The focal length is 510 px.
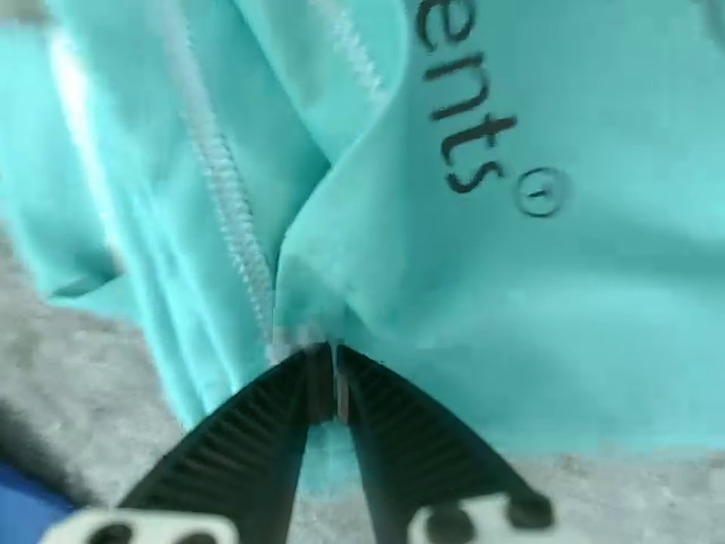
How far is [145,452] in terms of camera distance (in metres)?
0.174

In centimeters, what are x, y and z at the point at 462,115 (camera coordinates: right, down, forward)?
(2.2, -3.4, 10.9)

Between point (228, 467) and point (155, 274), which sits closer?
point (228, 467)

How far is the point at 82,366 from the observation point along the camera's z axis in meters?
0.158

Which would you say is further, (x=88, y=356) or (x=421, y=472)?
(x=88, y=356)

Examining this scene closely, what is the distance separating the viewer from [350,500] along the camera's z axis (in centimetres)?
18.6

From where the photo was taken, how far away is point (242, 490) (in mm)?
84

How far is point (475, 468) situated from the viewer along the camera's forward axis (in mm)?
88

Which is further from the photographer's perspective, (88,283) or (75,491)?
(75,491)

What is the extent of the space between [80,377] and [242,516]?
0.347ft

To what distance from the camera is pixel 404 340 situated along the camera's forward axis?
0.135 m

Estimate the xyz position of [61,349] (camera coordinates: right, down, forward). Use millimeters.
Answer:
(-90, 23, 155)

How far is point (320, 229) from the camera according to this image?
4.34 inches

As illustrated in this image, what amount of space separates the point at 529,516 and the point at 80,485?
6.60 inches

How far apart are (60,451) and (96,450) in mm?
12

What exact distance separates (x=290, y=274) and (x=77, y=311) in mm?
75

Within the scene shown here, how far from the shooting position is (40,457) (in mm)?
174

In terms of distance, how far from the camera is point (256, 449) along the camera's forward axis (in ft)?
0.306

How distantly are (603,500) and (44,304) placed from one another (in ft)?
0.654

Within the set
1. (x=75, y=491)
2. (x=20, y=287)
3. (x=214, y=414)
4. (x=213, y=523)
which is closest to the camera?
(x=213, y=523)

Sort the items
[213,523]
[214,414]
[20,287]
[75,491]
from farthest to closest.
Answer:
[75,491]
[20,287]
[214,414]
[213,523]

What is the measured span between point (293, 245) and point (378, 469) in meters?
0.049

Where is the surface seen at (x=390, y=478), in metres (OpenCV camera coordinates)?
(0.005, 0.035, 0.087)
